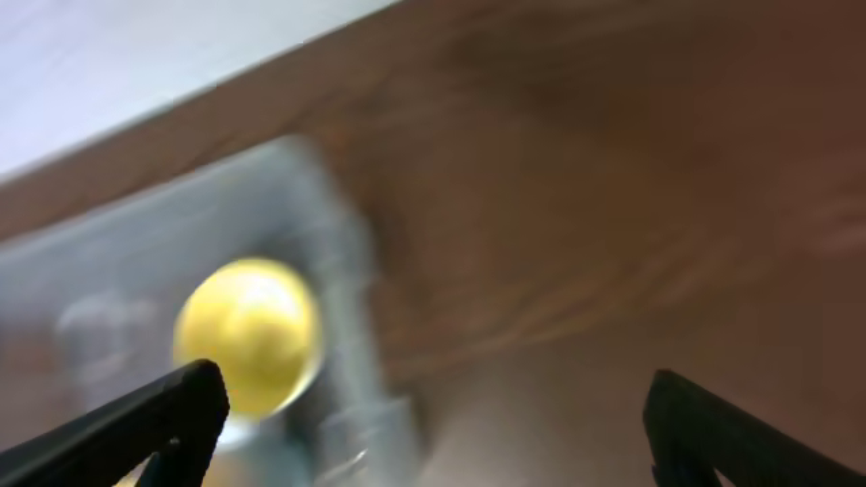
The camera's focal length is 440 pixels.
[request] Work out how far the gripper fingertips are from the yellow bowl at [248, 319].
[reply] ~328 mm
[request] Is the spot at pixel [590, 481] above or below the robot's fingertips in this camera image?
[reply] below
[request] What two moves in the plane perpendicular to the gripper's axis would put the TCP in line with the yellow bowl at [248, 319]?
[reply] 159 mm to the left and 149 mm down
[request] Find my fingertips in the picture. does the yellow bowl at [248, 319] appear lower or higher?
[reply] higher
